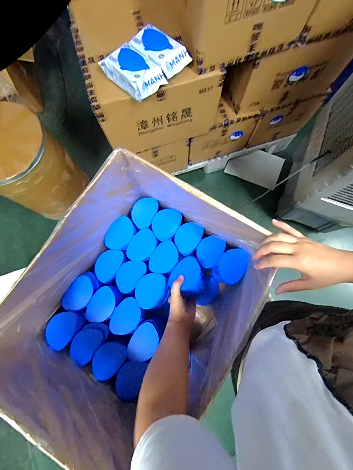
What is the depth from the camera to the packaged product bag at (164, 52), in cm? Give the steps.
Edges: (139, 31), (182, 69)
Physical span parallel to the image plane ~ 19.0 cm
Span in the image = sqrt((182 - 139)**2 + (69 - 31)**2) = 57 px
Focal length ~ 210 px
Distance = focal length * physical span / span in the image = 210 * 19.0 / 57 = 70.0 cm
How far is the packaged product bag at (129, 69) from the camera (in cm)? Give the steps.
Edges: (110, 54), (157, 91)
Physical span parallel to the image plane ~ 19.4 cm
Span in the image = sqrt((157 - 110)**2 + (91 - 54)**2) = 60 px
Distance = focal length * physical span / span in the image = 210 * 19.4 / 60 = 67.9 cm
